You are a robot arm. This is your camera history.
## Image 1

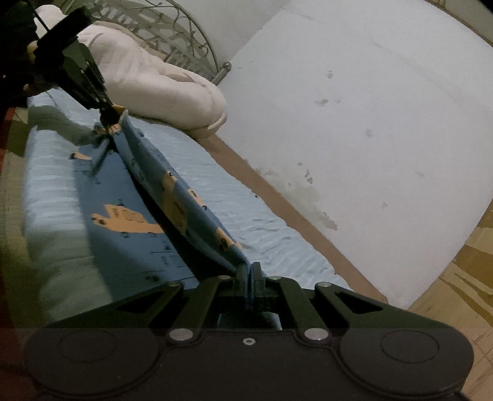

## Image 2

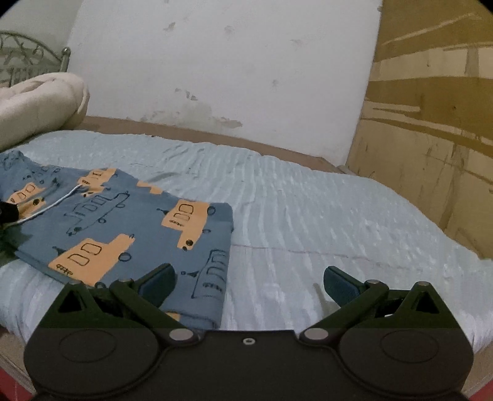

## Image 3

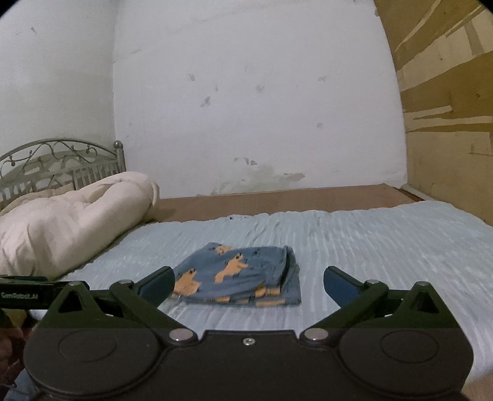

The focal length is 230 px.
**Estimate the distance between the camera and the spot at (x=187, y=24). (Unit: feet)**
approx. 4.5 feet

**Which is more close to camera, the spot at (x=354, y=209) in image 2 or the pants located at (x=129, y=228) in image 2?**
the pants located at (x=129, y=228) in image 2

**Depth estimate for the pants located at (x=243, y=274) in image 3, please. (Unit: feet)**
approx. 1.3 feet

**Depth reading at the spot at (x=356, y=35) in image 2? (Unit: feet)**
approx. 3.5 feet

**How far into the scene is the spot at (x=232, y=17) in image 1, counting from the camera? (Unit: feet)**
approx. 4.5 feet

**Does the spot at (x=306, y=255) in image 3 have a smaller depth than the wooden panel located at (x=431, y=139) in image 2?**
yep

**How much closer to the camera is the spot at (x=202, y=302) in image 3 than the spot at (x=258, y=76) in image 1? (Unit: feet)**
4.3 feet

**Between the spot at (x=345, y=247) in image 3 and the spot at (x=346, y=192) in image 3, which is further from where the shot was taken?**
the spot at (x=346, y=192) in image 3

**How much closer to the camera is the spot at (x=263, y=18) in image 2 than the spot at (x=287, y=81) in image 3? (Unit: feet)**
0.9 feet

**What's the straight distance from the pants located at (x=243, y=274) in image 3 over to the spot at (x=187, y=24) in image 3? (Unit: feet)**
approx. 6.4 feet

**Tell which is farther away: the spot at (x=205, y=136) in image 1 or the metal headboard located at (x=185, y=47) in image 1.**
the metal headboard located at (x=185, y=47) in image 1

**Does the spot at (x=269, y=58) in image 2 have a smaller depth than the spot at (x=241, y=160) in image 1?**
yep

